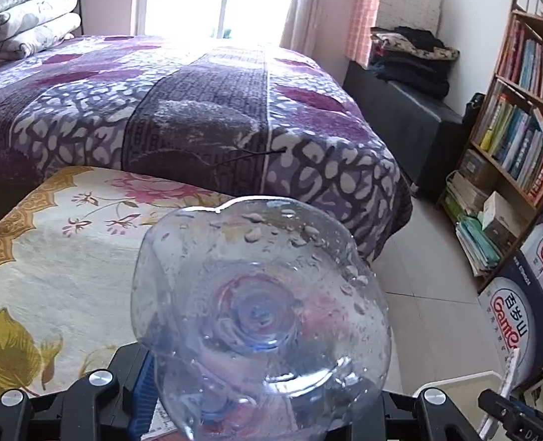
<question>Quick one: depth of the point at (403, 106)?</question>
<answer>Estimated at 1365 millimetres.</answer>
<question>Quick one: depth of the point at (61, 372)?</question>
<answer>Estimated at 226 millimetres.</answer>
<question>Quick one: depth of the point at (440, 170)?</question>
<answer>Estimated at 1172 millimetres.</answer>
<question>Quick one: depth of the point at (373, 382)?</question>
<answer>Estimated at 72 millimetres.</answer>
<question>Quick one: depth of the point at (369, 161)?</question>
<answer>Estimated at 565 millimetres.</answer>
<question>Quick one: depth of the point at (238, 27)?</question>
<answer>Estimated at 2170 millimetres.</answer>
